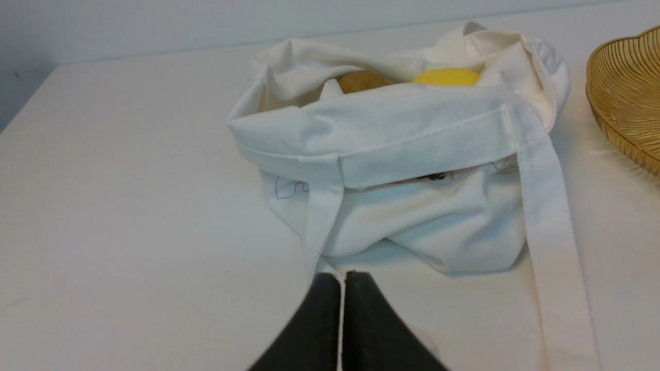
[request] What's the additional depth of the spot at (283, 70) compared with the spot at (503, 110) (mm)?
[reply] 92 millimetres.
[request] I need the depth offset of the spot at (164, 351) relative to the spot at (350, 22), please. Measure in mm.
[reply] -277 millimetres.
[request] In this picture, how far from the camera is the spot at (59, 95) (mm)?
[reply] 507 millimetres.
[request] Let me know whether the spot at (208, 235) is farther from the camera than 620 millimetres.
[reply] No.
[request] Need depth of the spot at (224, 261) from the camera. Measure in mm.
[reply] 311 millimetres.
